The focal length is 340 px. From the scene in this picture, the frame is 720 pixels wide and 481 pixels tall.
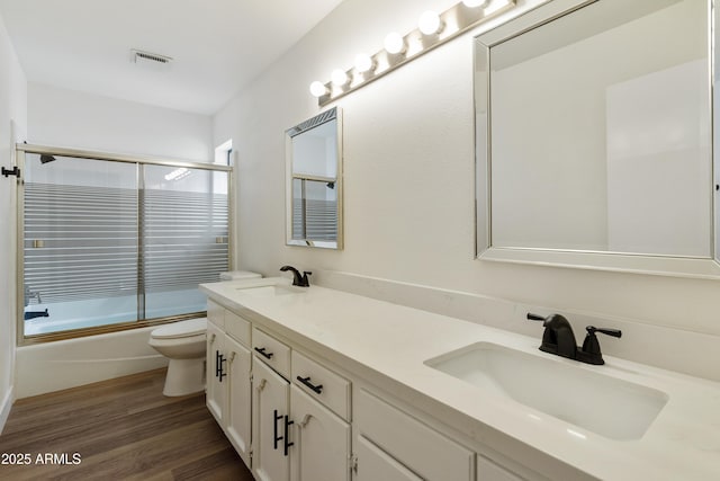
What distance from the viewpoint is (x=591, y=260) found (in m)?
0.96

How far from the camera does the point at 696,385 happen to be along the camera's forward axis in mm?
754

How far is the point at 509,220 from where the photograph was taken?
45.4 inches

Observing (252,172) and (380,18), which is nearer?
(380,18)

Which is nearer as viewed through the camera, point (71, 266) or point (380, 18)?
point (380, 18)

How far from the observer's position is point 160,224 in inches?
122

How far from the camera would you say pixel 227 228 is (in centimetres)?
339

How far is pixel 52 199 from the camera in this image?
2645 millimetres

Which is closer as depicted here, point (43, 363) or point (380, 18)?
point (380, 18)

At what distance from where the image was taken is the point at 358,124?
1802 millimetres

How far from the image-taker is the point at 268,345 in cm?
135

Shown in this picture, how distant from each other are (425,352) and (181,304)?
9.54 feet

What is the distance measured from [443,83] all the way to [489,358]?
1026 millimetres

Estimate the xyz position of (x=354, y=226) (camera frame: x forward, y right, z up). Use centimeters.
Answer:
(184, -3, 7)

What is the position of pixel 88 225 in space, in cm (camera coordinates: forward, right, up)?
(279, -221, 12)

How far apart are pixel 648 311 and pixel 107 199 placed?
11.6 ft

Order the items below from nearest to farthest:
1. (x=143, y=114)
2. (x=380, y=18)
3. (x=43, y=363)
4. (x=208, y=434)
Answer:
1. (x=380, y=18)
2. (x=208, y=434)
3. (x=43, y=363)
4. (x=143, y=114)

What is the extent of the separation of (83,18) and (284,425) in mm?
2562

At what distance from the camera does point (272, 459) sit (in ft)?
4.42

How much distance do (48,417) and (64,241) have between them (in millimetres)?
1269

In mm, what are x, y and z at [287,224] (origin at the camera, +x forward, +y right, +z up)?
(2406, -507, 110)

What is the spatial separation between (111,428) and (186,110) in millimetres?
2971

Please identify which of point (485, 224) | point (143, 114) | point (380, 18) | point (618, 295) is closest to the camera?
point (618, 295)
